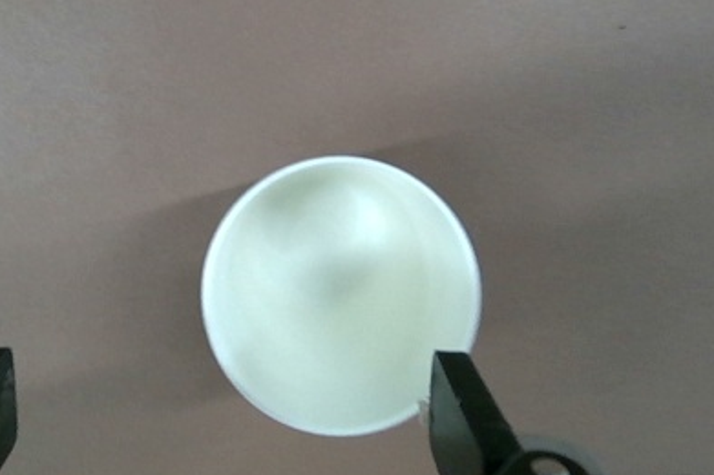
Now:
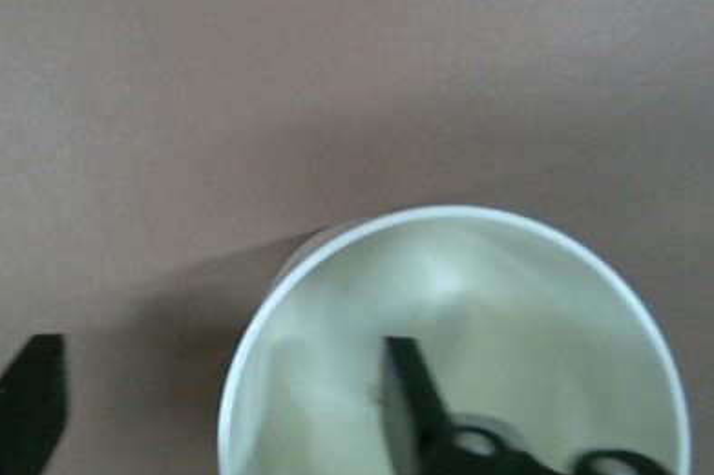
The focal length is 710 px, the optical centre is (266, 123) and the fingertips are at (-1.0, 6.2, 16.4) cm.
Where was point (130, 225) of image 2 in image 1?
[147, 170]
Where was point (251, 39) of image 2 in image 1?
[234, 37]
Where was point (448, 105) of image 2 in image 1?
[374, 86]
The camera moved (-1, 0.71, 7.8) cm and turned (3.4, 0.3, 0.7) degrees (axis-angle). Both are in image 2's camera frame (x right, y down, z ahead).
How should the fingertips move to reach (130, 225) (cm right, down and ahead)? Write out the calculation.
Same point in image 1: (147, 170)
Lens distortion: small
Corrected for the turn = (147, 170) rotated by (-3.4, -0.3, -0.7) degrees = (143, 214)
Shift in x = 143 - 130 = 13 px
Pixels from centre = 143 - 266 = -123 px
Depth = (focal length × move right - pixels from centre × move ahead) / shift = (710 × (-1) - (-123) × 7.8) / 13 = (-710 - (-959.4)) / 13 = 249.4 / 13 = 19.2 cm
Right of the camera = (x - centre x) × depth / focal length = (130 - 266) × 19.2 / 710 = -3.7 cm
Down from the camera = (y - centre y) × depth / focal length = (225 - 123) × 19.2 / 710 = 2.8 cm
From the fingertips = (right, down, depth) - fingertips = (-3.7, 2.8, 19.2) - (-1.0, 6.2, 16.4) = (-2.7, -3.4, 2.8) cm
Would closing now pinch that exact spot? no
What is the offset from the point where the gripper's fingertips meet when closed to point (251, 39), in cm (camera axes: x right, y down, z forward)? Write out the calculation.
Same point in image 1: (234, 37)
Lens distortion: small
Corrected for the turn = (234, 37) rotated by (-3.4, -0.3, -0.7) degrees = (230, 80)
Shift in y = 80 - 39 = 41 px
Pixels from centre = 80 - 123 = -43 px
Depth = (focal length × move down - pixels from centre × move ahead) / shift = (710 × 0.71 - (-43) × 7.8) / 41 = (504.1 - (-335.4)) / 41 = 839.5 / 41 = 20.5 cm
Right of the camera = (x - centre x) × depth / focal length = (251 - 266) × 20.5 / 710 = -0.4 cm
Down from the camera = (y - centre y) × depth / focal length = (39 - 123) × 20.5 / 710 = -2.4 cm
From the fingertips = (right, down, depth) - fingertips = (-0.4, -2.4, 20.5) - (-1.0, 6.2, 16.4) = (0.6, -8.6, 4.1) cm
Would closing now pinch that exact spot? no
